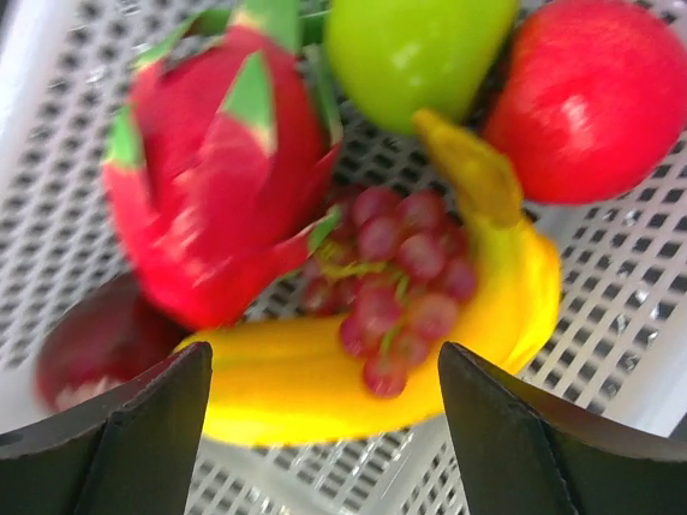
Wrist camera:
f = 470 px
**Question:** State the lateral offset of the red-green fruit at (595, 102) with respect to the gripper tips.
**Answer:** Right: 9.3 centimeters.

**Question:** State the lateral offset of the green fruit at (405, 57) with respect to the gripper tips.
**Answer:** Right: 2.9 centimeters.

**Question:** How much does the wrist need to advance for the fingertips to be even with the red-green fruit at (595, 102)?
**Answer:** 7.1 centimeters.

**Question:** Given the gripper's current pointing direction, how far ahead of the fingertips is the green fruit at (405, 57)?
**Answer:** 9.0 centimeters.

